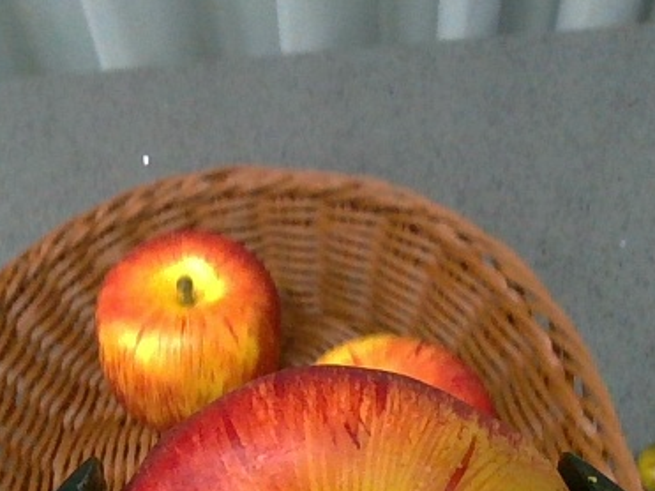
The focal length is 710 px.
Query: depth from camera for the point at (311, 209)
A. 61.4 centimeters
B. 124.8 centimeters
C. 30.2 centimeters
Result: C.
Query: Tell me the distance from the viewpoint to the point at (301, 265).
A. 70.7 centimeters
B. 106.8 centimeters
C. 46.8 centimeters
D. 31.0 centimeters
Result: D.
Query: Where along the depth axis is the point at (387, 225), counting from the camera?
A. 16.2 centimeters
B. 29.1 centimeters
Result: B.
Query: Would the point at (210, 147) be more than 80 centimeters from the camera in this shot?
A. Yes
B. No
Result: B.
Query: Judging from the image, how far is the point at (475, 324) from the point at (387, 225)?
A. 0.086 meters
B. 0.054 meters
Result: B.
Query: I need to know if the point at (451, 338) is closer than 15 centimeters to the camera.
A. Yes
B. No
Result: B.
